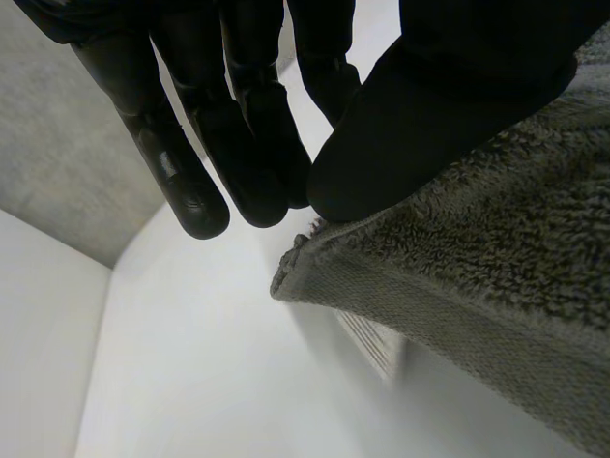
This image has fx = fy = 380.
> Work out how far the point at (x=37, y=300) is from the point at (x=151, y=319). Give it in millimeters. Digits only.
159
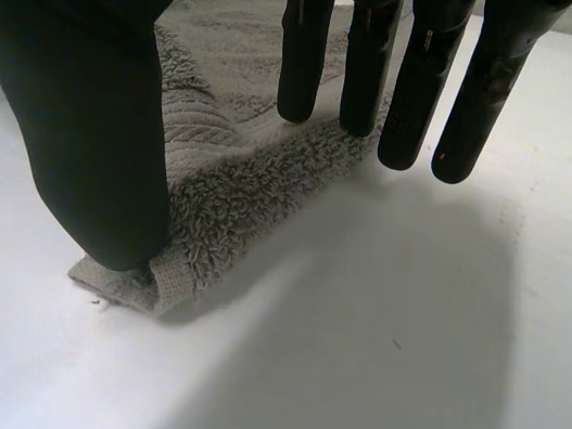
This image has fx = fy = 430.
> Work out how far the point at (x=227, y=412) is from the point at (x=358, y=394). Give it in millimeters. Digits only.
71
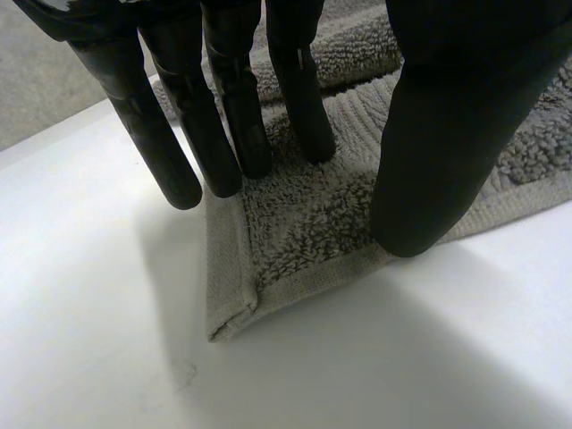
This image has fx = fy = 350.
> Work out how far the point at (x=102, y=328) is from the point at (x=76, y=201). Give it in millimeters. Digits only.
189
